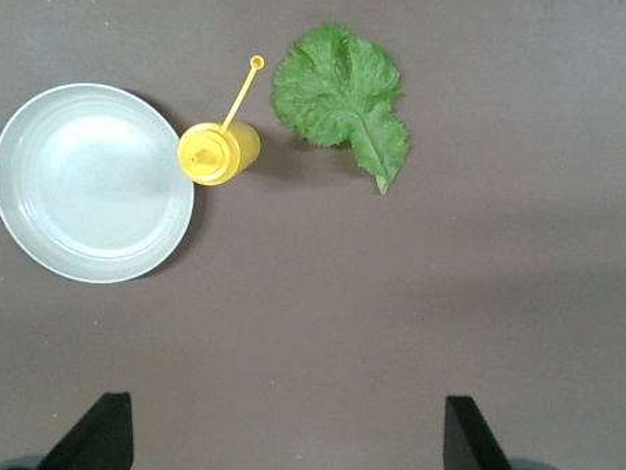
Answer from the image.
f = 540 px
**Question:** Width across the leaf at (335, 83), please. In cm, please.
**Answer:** 14 cm.

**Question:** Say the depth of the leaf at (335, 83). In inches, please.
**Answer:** 20 in.

